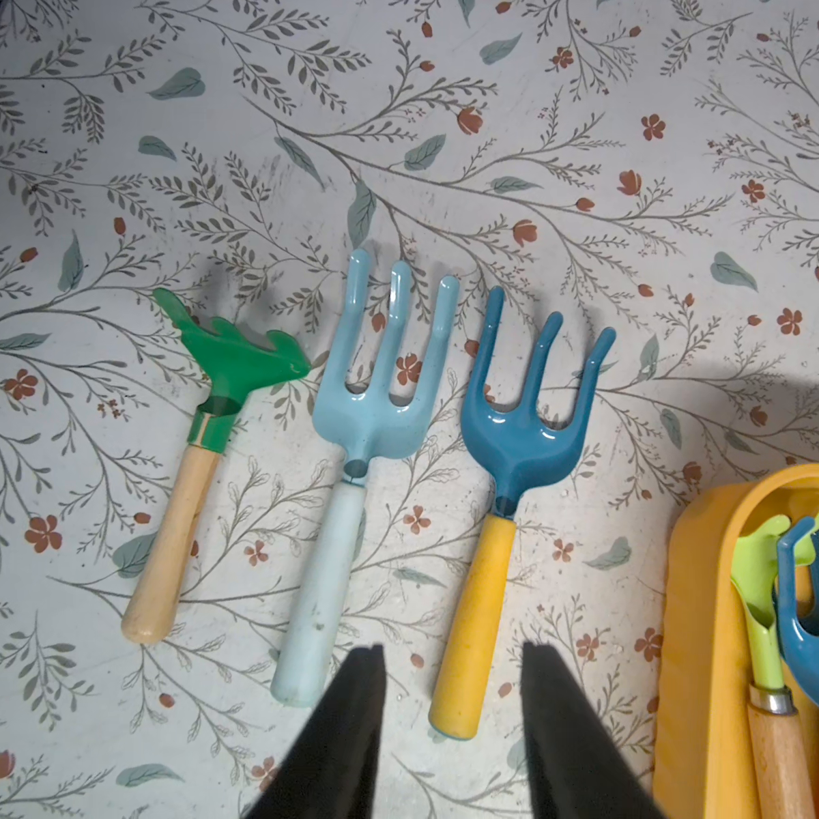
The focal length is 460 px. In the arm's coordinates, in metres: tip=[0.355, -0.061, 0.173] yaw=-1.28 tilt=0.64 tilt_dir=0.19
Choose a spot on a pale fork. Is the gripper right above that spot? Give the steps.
Pale fork: pixel (373, 398)
Going straight down, the gripper lands at: (423, 560)
Error right in the image ≈ -0.028 m
Error up in the image ≈ 0.082 m
Image right, in the arm's axes = (cos(yaw), sin(yaw)) = (cos(-1.28), sin(-1.28)) = (0.287, -0.958)
Image up, in the arm's axes = (-sin(yaw), cos(yaw)) = (0.958, 0.287)
Move = error right × image right + error up × image up = -0.028 × (0.287, -0.958) + 0.082 × (0.958, 0.287) = (0.071, 0.050) m
Target = tip + move = (0.355, -0.061) + (0.071, 0.050) = (0.426, -0.011) m
Length of the move = √(0.071² + 0.050²) = 0.087 m
Lined up (within 0.02 m)? 0.087 ≥ 0.02, so no
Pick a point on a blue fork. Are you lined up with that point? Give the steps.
Blue fork: pixel (522, 426)
Going straight down, the gripper lands at: (423, 560)
Error right in the image ≈ 0.055 m
Error up in the image ≈ 0.068 m
Image right, in the arm's axes = (cos(yaw), sin(yaw)) = (cos(-1.28), sin(-1.28)) = (0.287, -0.958)
Image up, in the arm's axes = (-sin(yaw), cos(yaw)) = (0.958, 0.287)
Move = error right × image right + error up × image up = 0.055 × (0.287, -0.958) + 0.068 × (0.958, 0.287) = (0.081, -0.033) m
Target = tip + move = (0.355, -0.061) + (0.081, -0.033) = (0.436, -0.094) m
Length of the move = √(0.081² + (-0.033)²) = 0.087 m
Lined up (within 0.02 m)? 0.087 ≥ 0.02, so no
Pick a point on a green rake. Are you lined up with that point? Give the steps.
Green rake: pixel (231, 361)
Going straight down, the gripper lands at: (423, 560)
Error right in the image ≈ -0.102 m
Error up in the image ≈ 0.098 m
Image right, in the arm's axes = (cos(yaw), sin(yaw)) = (cos(-1.28), sin(-1.28)) = (0.287, -0.958)
Image up, in the arm's axes = (-sin(yaw), cos(yaw)) = (0.958, 0.287)
Move = error right × image right + error up × image up = -0.102 × (0.287, -0.958) + 0.098 × (0.958, 0.287) = (0.065, 0.126) m
Target = tip + move = (0.355, -0.061) + (0.065, 0.126) = (0.420, 0.065) m
Length of the move = √(0.065² + 0.126²) = 0.142 m
Lined up (within 0.02 m)? 0.142 ≥ 0.02, so no
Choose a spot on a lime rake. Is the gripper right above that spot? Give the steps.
Lime rake: pixel (758, 588)
Going straight down, the gripper lands at: (423, 560)
Error right in the image ≈ 0.182 m
Error up in the image ≈ -0.015 m
Image right, in the arm's axes = (cos(yaw), sin(yaw)) = (cos(-1.28), sin(-1.28)) = (0.287, -0.958)
Image up, in the arm's axes = (-sin(yaw), cos(yaw)) = (0.958, 0.287)
Move = error right × image right + error up × image up = 0.182 × (0.287, -0.958) + (-0.015) × (0.958, 0.287) = (0.038, -0.179) m
Target = tip + move = (0.355, -0.061) + (0.038, -0.179) = (0.393, -0.240) m
Length of the move = √(0.038² + (-0.179)²) = 0.183 m
Lined up (within 0.02 m)? 0.183 ≥ 0.02, so no
